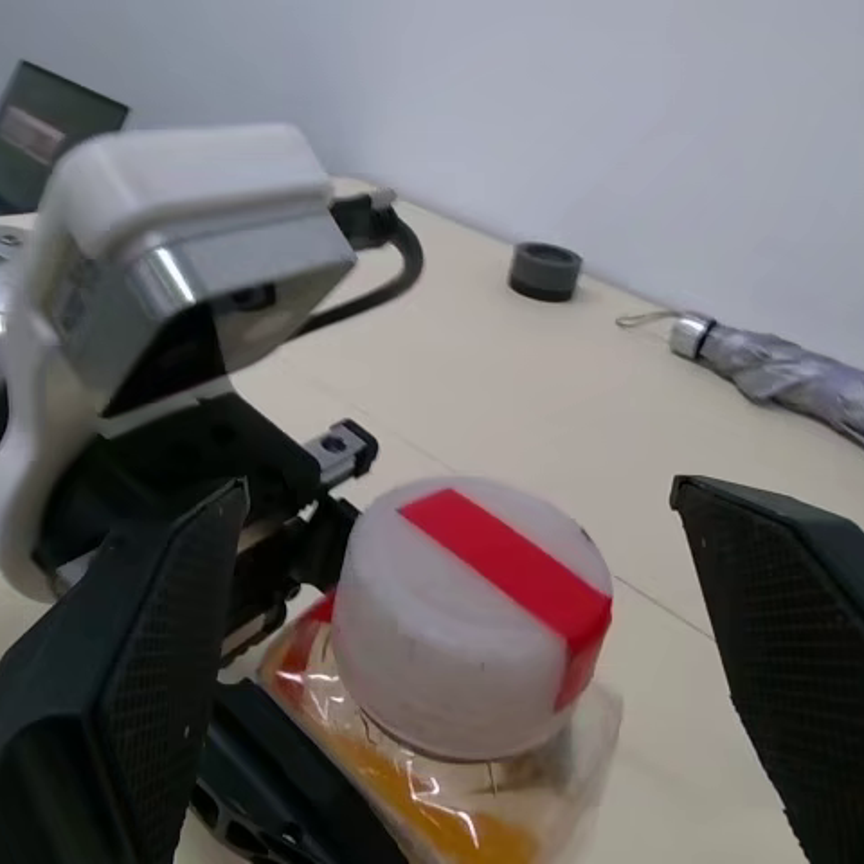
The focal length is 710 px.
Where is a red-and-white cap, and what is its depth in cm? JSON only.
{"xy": [476, 593], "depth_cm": 9.6}
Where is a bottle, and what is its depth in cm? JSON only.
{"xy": [440, 675], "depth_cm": 9.2}
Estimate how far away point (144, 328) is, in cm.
10.6
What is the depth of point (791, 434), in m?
0.52
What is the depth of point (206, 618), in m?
0.08
